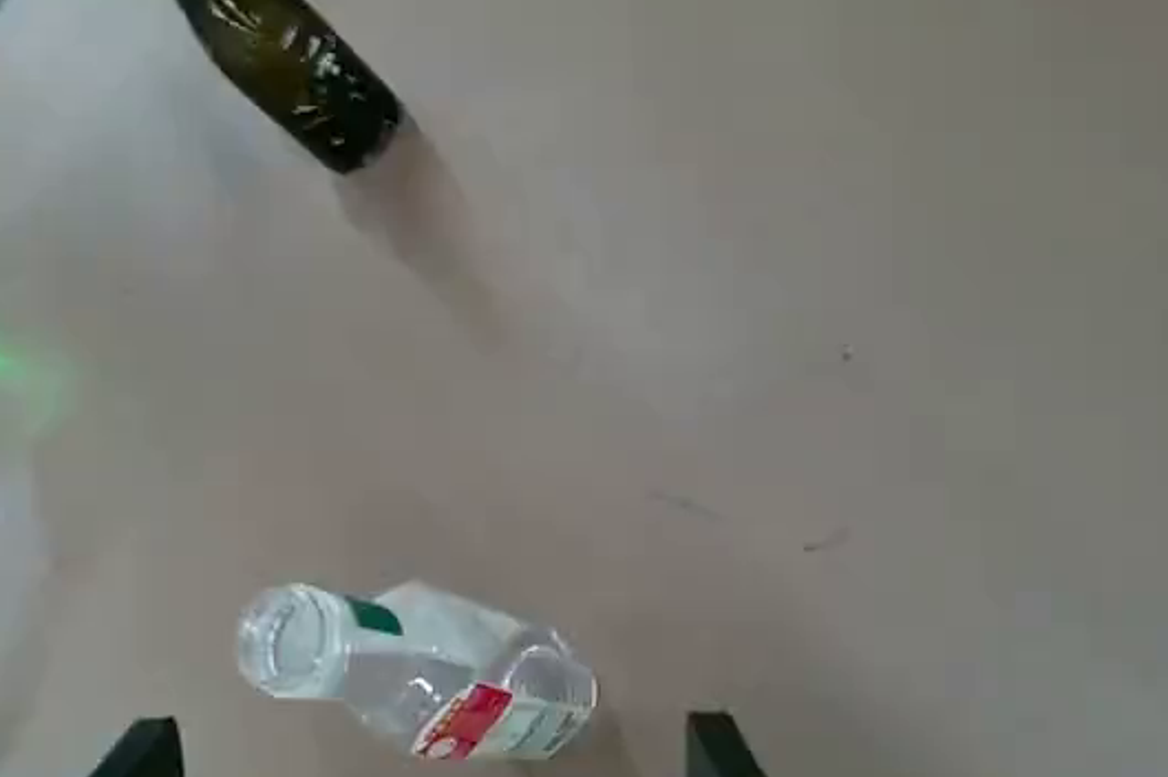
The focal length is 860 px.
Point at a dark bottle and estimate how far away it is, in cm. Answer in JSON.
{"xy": [257, 29], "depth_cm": 62.4}
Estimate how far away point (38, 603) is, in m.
0.74
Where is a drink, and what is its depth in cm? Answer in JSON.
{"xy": [449, 678], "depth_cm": 32.3}
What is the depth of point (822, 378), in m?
0.44
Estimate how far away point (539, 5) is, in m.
0.68
